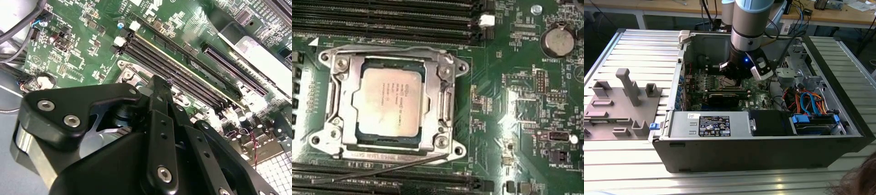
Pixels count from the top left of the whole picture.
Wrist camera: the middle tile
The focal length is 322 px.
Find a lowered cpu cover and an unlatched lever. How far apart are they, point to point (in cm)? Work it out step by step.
Lowered cpu cover: at (342, 103), depth ~ 21.0 cm
Unlatched lever: at (383, 170), depth ~ 20.6 cm
Difference in the image plane ~ 5.1 cm
Depth difference = 21.0 - 20.6 = 0.4 cm
Total distance = sqrt(difference in the image plane**2 + depth difference**2) = sqrt(5.1**2 + 0.4**2) = 5.1 cm
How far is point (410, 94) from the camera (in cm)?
20.9
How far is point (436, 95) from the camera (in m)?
0.211
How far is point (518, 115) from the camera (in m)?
0.217
